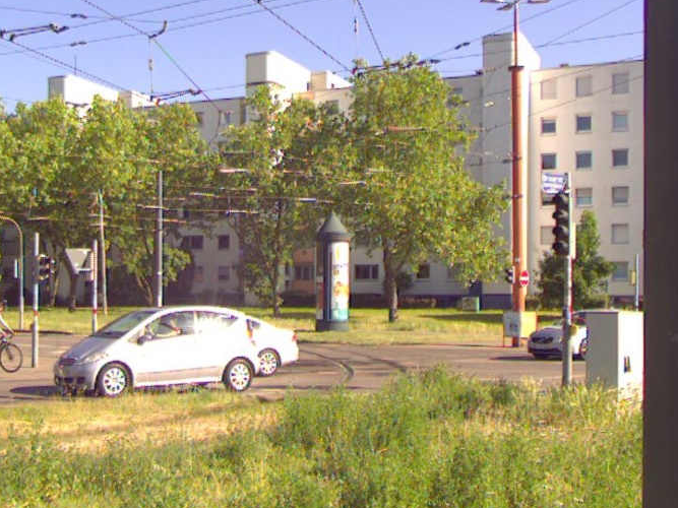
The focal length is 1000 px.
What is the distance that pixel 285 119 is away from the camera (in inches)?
2379

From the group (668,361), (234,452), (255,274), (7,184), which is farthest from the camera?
(255,274)

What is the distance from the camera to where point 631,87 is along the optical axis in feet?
12.5

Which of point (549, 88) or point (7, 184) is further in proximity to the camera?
point (549, 88)

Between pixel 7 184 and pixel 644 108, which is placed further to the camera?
pixel 7 184

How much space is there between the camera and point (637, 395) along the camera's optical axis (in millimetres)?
3772

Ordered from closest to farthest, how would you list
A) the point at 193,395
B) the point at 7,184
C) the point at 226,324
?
the point at 193,395 < the point at 226,324 < the point at 7,184

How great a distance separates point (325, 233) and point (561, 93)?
4148 centimetres

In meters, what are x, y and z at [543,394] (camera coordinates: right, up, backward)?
(2.45, -1.65, -12.51)

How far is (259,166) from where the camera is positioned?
59464mm

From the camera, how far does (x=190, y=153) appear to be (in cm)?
6153

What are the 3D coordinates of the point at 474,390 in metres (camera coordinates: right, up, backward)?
(1.98, -1.98, -15.29)

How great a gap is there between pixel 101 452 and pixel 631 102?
541 cm

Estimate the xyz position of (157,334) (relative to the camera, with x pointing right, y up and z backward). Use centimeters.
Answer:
(-331, -140, -1785)

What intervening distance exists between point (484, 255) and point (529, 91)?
22939 mm

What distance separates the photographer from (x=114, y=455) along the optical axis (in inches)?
308

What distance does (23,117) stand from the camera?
67.5 m

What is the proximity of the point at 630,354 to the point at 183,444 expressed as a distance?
5902mm

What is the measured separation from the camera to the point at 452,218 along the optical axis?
64.6 meters

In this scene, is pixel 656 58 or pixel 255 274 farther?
pixel 255 274

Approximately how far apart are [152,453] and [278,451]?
207 cm

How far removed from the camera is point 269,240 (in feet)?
218

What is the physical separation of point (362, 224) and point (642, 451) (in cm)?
6766
